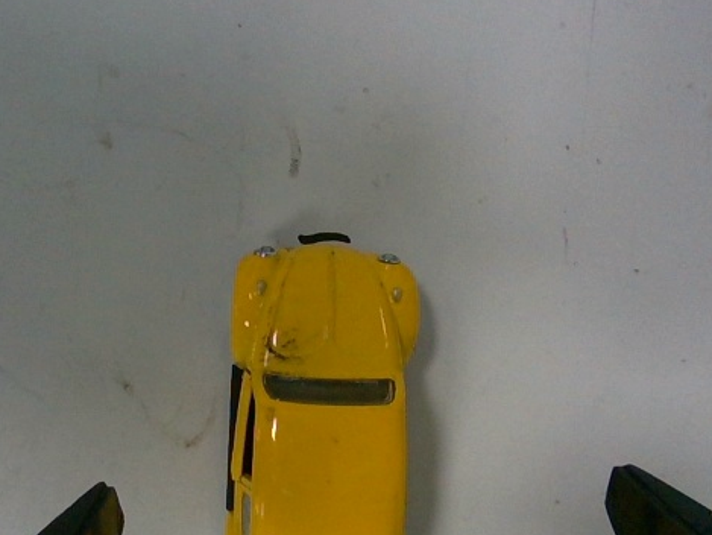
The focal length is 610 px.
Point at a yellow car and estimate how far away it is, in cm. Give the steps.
Location: (324, 313)
Opposite edges: (229, 444), (405, 450)
Size in the image = sqrt((405 - 229)^2 + (450 - 444)^2) = 176 px
True size: about 4.0 cm
Depth = focal length * true size / size in the image = 610 * 4.0 / 176 = 13.9 cm
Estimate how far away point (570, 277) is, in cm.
17.8
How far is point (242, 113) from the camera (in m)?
0.17
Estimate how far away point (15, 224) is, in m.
0.16
